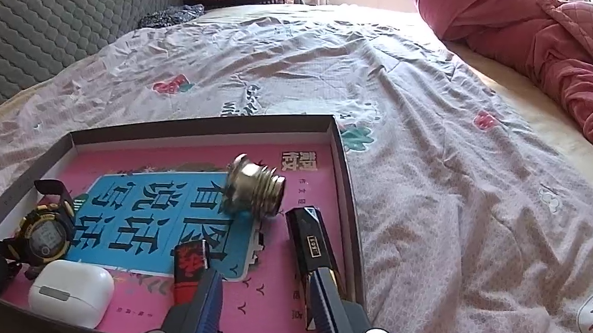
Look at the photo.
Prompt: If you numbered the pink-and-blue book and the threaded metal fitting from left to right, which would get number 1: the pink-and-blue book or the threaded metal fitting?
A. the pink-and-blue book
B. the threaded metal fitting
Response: A. the pink-and-blue book

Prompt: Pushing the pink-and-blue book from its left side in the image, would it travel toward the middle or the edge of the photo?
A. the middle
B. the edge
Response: A. the middle

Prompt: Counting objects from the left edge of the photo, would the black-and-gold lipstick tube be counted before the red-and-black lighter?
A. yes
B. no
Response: B. no

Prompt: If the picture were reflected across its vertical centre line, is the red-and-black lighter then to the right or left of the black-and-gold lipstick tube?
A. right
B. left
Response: A. right

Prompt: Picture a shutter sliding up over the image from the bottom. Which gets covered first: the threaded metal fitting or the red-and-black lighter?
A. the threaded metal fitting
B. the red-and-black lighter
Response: B. the red-and-black lighter

